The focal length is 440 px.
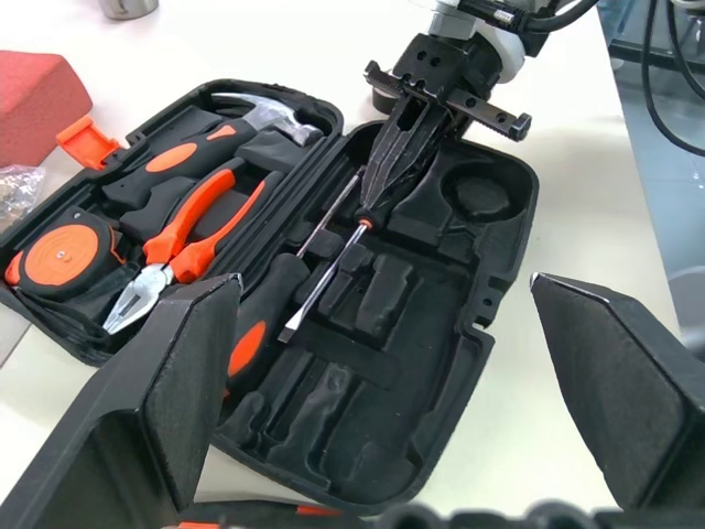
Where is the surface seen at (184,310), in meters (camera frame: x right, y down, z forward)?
(-0.029, 0.008, 0.075)

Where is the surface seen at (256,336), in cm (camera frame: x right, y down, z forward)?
(-5.1, 3.7, 23.1)

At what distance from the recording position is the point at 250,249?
26.5cm

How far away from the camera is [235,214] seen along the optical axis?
0.946ft

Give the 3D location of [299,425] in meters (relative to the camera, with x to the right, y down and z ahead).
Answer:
(-0.025, 0.075, 0.203)

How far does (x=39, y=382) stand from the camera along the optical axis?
244 millimetres

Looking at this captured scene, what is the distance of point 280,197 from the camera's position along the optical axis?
28.5cm

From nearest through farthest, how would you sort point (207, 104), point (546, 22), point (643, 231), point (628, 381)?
point (628, 381)
point (546, 22)
point (643, 231)
point (207, 104)

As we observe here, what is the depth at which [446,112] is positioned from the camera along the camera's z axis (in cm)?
26.4

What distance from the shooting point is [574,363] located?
3.30 inches

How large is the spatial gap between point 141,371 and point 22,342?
0.855 feet

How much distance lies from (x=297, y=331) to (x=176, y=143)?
0.597 feet

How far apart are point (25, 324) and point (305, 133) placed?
22.3cm

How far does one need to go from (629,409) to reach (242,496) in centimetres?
19.1

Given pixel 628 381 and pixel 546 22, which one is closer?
pixel 628 381

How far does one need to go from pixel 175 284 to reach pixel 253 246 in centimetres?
5.1

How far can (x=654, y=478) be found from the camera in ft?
0.206

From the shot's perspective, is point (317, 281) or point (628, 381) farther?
point (317, 281)

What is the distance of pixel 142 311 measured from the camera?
9.67 inches

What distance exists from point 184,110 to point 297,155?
0.111 metres

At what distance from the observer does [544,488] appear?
20.5 cm

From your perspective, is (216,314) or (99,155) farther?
(99,155)

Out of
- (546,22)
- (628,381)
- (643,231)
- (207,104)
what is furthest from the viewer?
(207,104)
